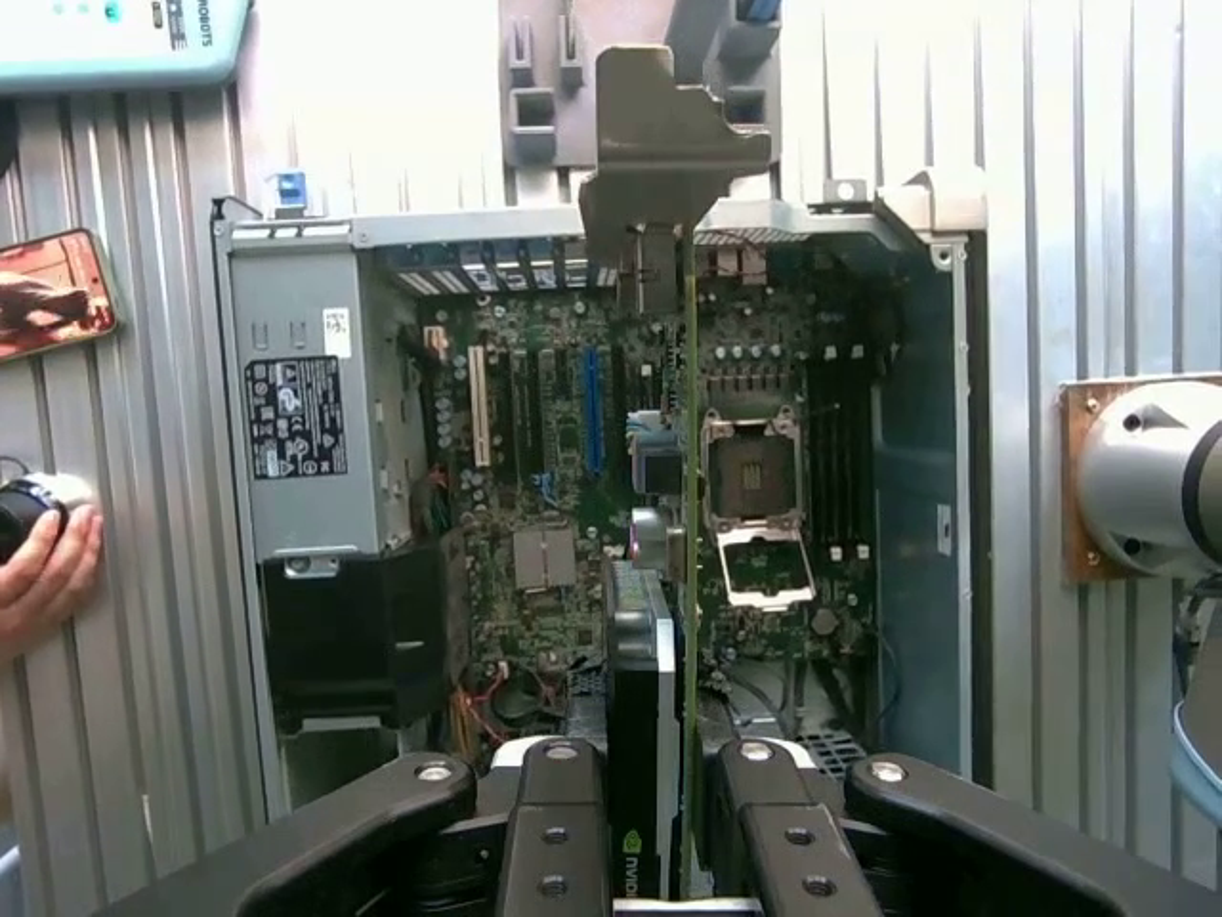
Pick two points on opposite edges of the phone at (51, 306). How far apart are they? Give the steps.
Actual span ≈ 7.9 cm
Endpoints: (35, 241), (61, 344)
Span in the image = √((61 − 35)² + (344 − 241)²) = 106 px
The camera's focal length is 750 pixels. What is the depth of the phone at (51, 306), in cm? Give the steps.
Depth = focal length × actual span / span in the image = 750 × 7.9 / 106 = 55.9 cm
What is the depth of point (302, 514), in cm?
40.7
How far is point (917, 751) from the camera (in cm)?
50.8
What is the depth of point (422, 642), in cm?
43.5
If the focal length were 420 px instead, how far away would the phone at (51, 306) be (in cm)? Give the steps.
Depth = focal length × actual span / span in the image = 420 × 7.9 / 106 = 31.3 cm
